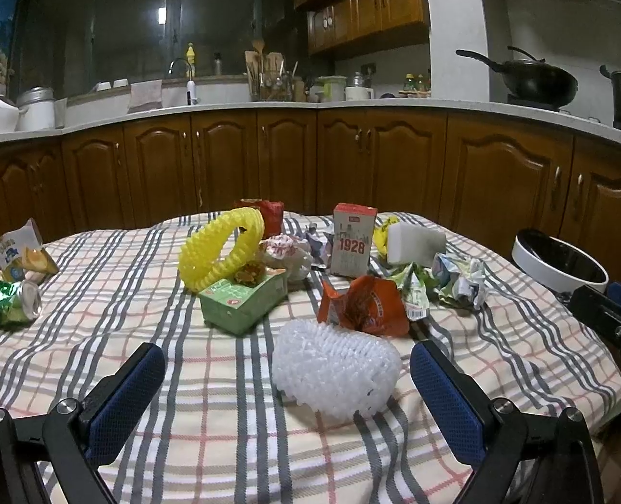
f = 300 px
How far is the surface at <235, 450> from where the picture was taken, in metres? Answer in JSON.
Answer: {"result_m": 0.151}
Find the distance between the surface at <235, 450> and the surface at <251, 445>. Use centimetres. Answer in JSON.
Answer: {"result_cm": 1.1}
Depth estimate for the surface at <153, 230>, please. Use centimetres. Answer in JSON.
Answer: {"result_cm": 48.4}
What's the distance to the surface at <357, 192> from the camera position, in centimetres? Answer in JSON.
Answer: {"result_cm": 141.1}
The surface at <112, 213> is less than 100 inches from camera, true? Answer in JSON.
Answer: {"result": true}
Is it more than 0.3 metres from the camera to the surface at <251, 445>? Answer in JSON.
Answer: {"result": false}
